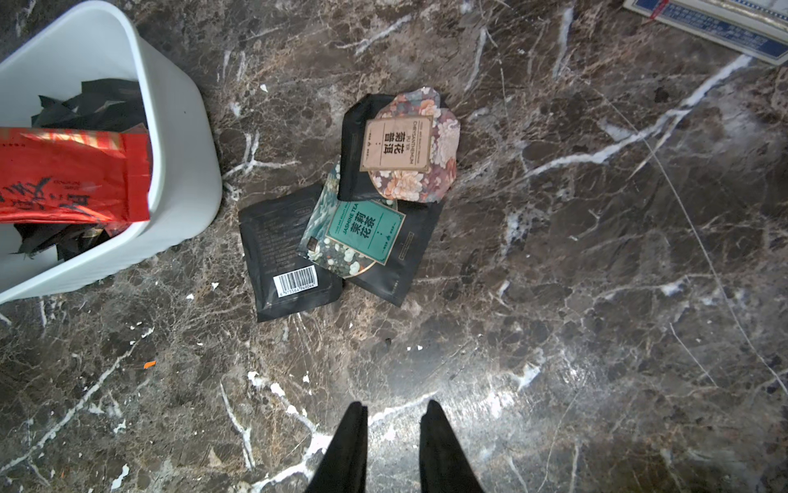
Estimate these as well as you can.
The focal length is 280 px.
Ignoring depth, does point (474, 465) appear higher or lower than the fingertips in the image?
lower
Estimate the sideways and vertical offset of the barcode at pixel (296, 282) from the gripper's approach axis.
left: 7.6 centimetres / down: 3.0 centimetres
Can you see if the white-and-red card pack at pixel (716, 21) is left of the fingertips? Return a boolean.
false
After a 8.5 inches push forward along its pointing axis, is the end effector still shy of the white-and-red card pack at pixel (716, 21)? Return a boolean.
false
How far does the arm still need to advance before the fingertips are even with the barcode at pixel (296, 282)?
12.4 centimetres
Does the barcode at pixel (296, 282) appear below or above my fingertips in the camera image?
above
